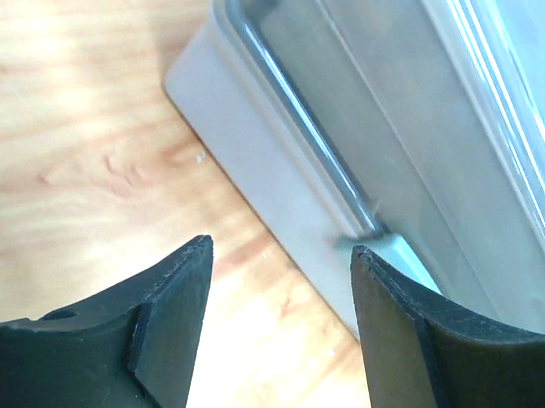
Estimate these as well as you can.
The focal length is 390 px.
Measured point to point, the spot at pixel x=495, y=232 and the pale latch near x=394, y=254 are 57 millimeters apart.
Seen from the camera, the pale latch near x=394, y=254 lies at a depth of 229 millimeters.
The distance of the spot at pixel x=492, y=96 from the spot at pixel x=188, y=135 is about 209 millimeters.
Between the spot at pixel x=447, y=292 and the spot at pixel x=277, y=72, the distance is 179 millimeters.
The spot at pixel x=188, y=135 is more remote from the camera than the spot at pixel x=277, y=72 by 89 millimeters.
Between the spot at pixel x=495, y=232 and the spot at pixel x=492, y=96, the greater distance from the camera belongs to the spot at pixel x=495, y=232.
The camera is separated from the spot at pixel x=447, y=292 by 251 millimeters.
